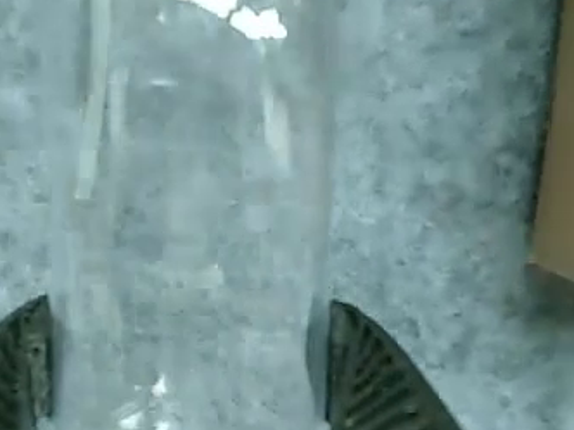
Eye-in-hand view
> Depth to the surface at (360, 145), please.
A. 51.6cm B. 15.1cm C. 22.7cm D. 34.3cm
B.
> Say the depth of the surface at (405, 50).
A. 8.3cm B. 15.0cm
B.
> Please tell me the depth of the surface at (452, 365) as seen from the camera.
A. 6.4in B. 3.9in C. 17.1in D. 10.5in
A.
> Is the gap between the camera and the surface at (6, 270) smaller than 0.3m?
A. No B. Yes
B.
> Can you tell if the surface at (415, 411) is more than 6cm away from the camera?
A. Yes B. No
A.
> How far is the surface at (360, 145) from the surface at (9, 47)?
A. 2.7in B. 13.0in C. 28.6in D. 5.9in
A.
